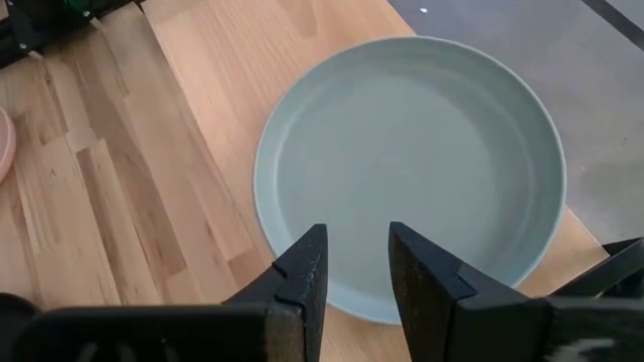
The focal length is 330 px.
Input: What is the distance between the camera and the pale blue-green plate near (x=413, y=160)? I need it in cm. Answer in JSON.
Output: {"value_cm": 22.3}
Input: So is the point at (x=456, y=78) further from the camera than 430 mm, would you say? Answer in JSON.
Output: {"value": false}
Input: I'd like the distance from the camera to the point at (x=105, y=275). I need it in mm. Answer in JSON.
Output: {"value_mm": 395}
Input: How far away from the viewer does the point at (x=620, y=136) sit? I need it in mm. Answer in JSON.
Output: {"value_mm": 1199}
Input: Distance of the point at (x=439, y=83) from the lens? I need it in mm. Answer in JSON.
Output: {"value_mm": 230}
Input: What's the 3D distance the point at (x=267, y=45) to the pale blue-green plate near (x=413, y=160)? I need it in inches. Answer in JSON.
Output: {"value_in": 6.6}
